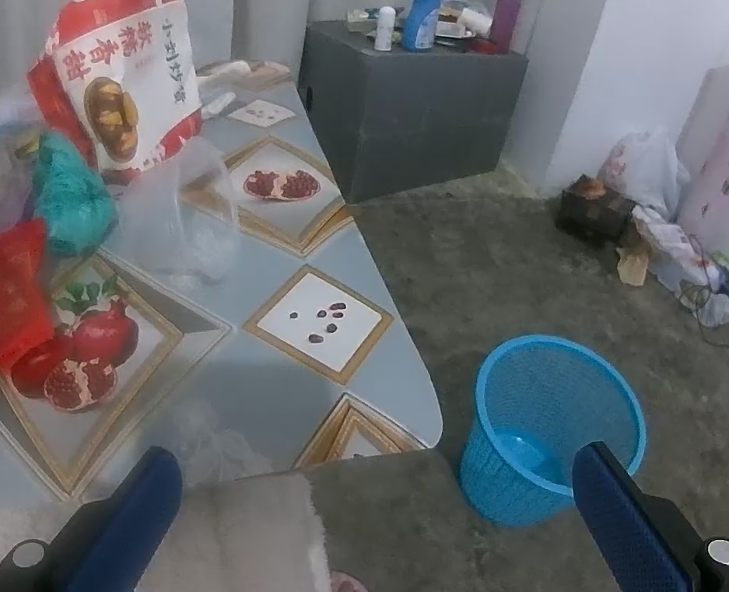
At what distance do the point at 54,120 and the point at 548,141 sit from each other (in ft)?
4.421

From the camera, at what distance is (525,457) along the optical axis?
76.8cm

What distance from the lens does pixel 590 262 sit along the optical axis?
1.209m

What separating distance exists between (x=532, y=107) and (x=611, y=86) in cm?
26.4

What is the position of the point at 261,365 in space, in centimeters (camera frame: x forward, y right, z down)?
(27.4, -6.0, 4.0)

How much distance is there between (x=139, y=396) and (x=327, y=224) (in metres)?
0.199

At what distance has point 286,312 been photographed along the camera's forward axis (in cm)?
30.7

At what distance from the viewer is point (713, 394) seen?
3.046ft

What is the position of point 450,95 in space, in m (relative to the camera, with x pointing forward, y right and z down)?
(1.161, 0.217, -0.523)

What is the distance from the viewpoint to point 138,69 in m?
0.315

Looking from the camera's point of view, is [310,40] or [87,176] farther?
[310,40]

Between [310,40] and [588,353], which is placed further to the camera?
[310,40]

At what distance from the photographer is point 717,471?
77.3 centimetres

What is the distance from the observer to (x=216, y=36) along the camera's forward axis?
42.62 inches

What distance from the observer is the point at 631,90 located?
122.4 cm

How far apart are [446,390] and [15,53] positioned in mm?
1425

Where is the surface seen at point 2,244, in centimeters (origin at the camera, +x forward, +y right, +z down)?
(25.0, -23.9, -3.8)

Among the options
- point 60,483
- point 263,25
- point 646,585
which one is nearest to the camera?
point 646,585

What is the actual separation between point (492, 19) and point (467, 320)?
840 mm

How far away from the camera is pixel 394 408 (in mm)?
262

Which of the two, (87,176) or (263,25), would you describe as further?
(263,25)

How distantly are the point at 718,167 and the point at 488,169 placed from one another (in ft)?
2.484

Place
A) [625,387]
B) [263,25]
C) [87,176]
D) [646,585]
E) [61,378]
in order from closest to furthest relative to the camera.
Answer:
1. [646,585]
2. [61,378]
3. [87,176]
4. [625,387]
5. [263,25]
